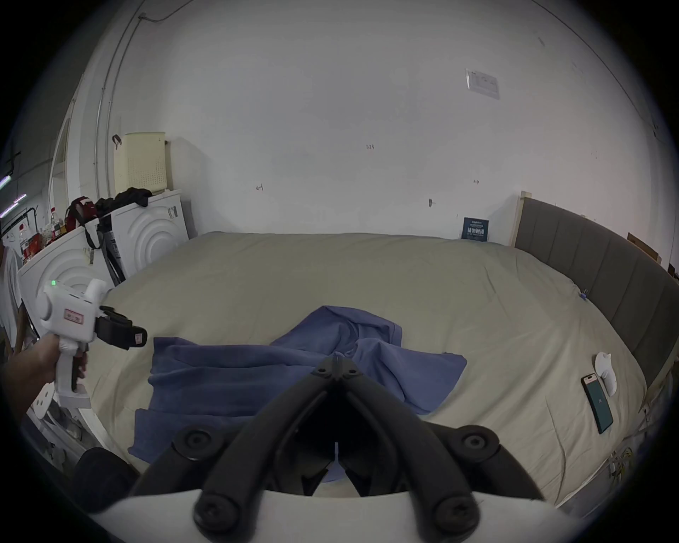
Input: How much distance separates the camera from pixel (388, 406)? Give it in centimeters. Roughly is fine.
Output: approximately 6 cm
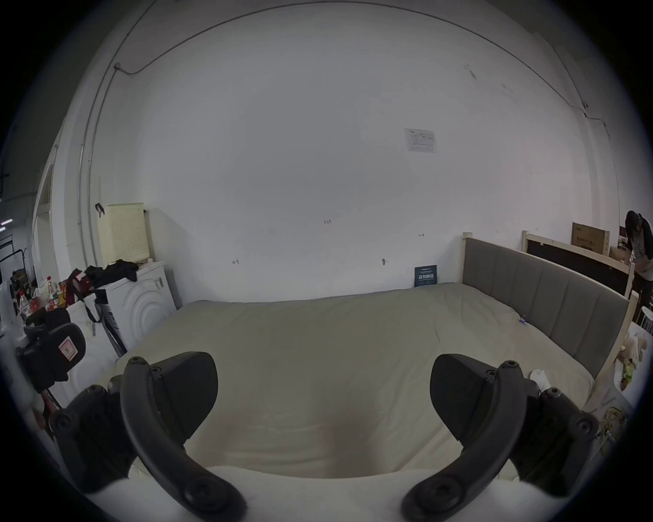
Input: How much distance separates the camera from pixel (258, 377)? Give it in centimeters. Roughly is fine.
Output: approximately 57 cm
